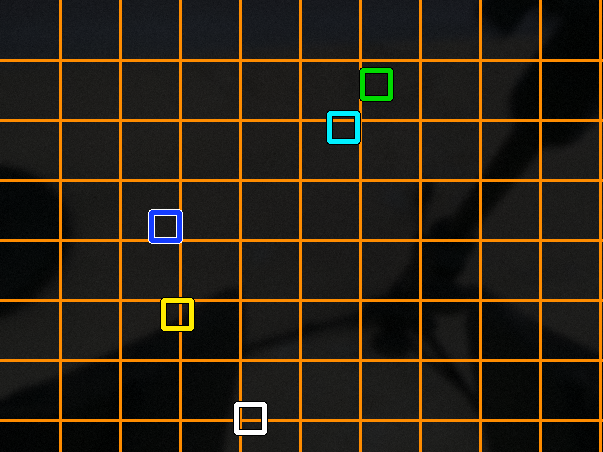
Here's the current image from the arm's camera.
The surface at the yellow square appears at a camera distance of 34.1 centimetres.
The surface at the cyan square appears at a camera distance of 40.5 centimetres.
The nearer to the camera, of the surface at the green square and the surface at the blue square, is the surface at the blue square.
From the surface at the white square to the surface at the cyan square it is 22.5 centimetres.
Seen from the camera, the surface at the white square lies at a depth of 31.6 centimetres.
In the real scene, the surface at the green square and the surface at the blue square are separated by 20.4 centimetres, point to point.
